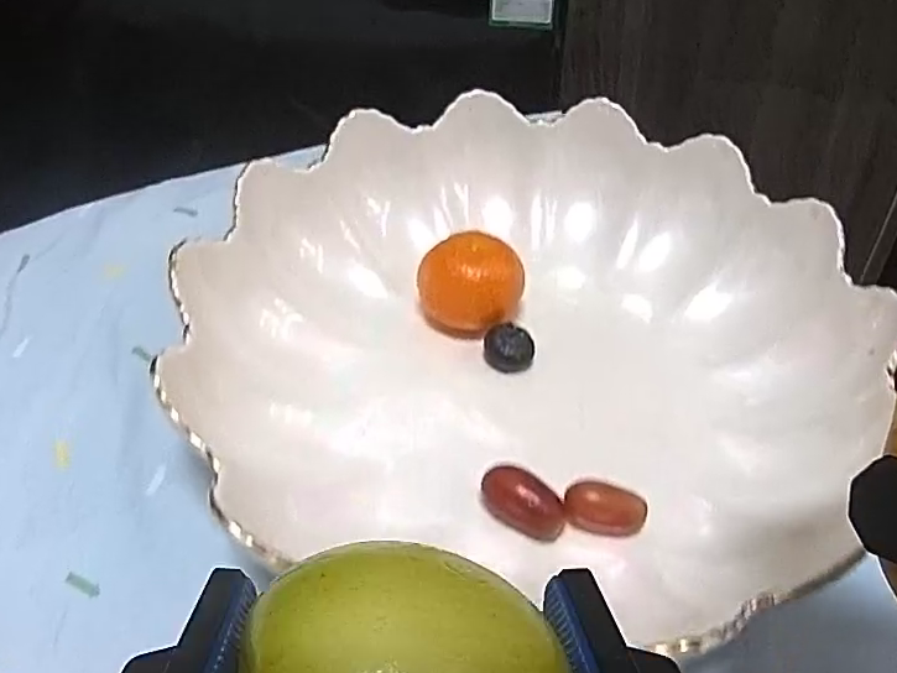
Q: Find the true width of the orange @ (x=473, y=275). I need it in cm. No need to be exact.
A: 5cm or so.
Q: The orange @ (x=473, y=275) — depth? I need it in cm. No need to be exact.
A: 31cm or so.
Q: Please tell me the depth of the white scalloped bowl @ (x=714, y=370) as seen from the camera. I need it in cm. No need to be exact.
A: The depth is 32cm.
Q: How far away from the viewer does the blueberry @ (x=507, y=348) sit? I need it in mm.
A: Somewhere near 312mm.
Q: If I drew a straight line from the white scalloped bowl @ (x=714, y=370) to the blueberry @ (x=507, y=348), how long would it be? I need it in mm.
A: Straight line: 95mm.
